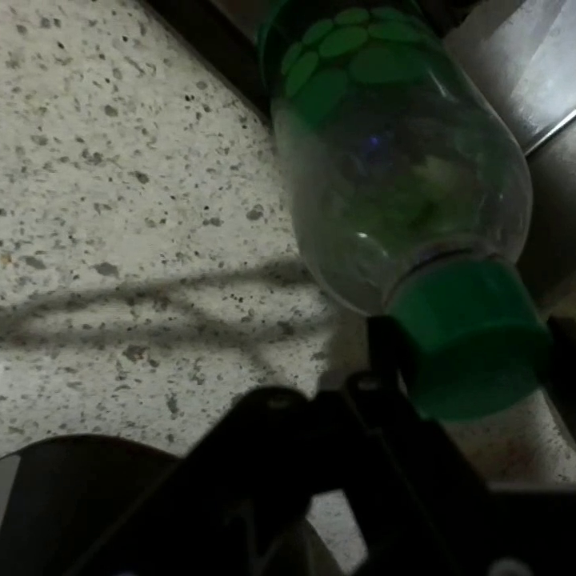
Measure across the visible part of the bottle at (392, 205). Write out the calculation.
True size ~ 7.9 cm
Edge pixels: (293, 226), (528, 178)
Size in the image = sqrt((528 - 293)**2 + (226 - 178)**2) = 240 px
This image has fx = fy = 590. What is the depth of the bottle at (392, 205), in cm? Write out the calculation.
Distance = focal length * true size / size in the image = 590 * 7.9 / 240 = 19.4 cm
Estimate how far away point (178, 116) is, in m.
0.261
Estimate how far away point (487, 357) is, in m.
0.148
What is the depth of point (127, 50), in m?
0.241
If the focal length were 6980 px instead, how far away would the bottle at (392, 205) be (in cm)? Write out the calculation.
Distance = focal length * true size / size in the image = 6980 * 7.9 / 240 = 229.8 cm
